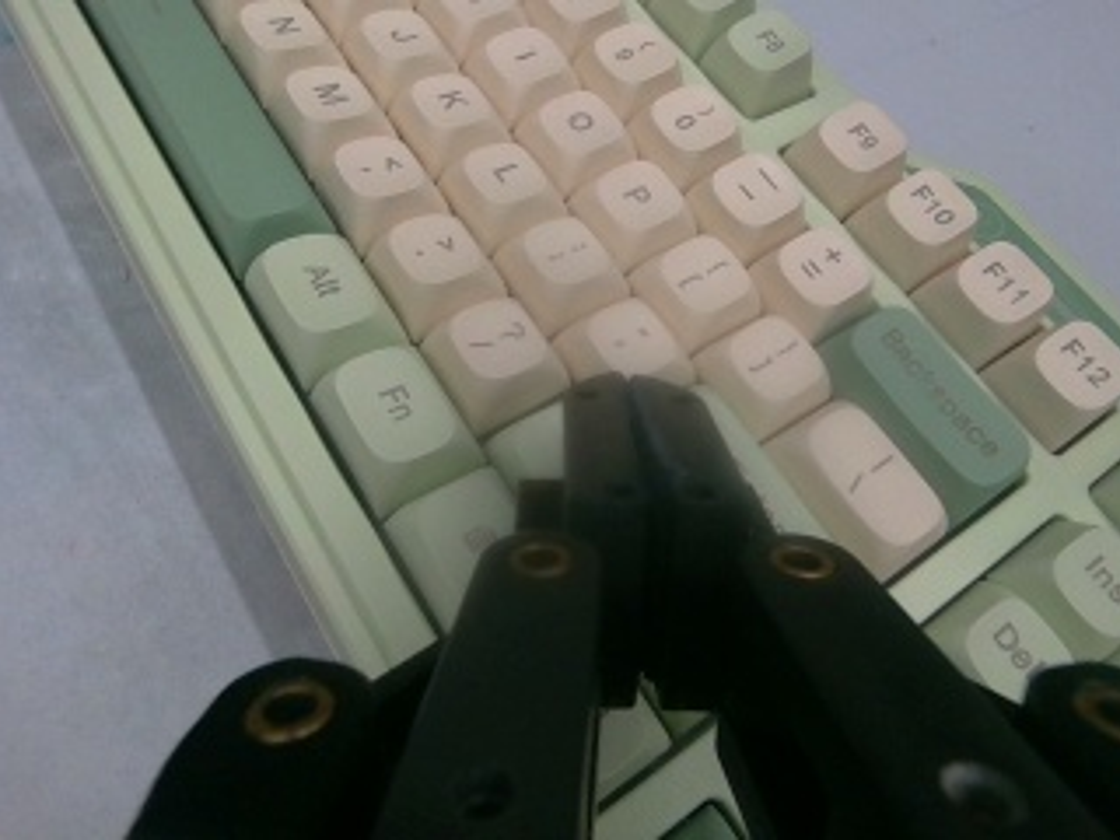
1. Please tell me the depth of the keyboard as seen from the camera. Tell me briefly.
5 inches from the camera.
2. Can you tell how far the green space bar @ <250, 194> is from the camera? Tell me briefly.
About 5 inches.
